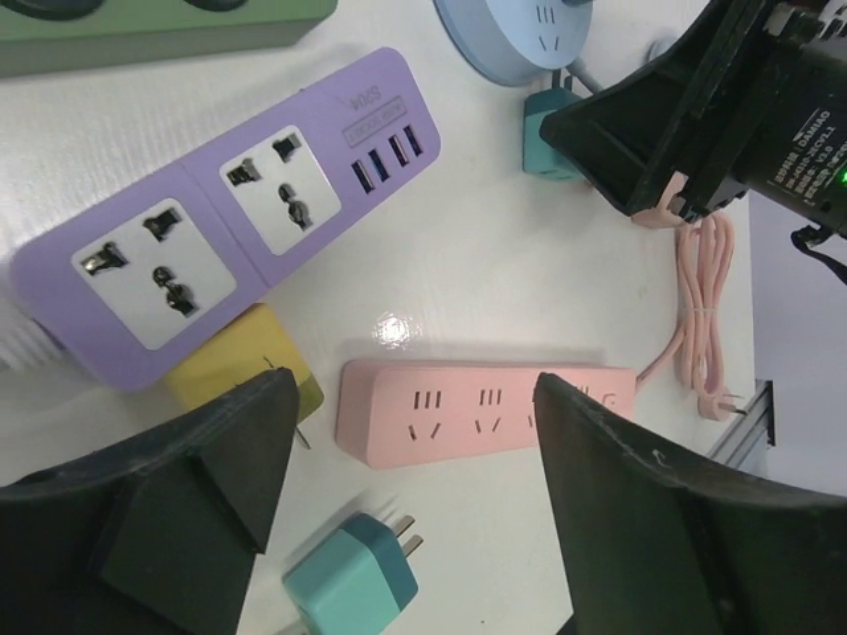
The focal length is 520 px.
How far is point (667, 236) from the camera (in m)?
0.449
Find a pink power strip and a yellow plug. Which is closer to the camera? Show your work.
Pink power strip: at (406, 413), depth ≈ 22.0 cm
Yellow plug: at (254, 344), depth ≈ 17.6 cm
Depths: 17.6 < 22.0
Closer to the camera: yellow plug
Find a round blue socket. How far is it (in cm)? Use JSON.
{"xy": [512, 40], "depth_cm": 25.2}
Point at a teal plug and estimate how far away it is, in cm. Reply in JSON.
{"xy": [351, 588], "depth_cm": 20.9}
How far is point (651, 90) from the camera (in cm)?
22.9
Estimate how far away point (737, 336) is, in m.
0.592
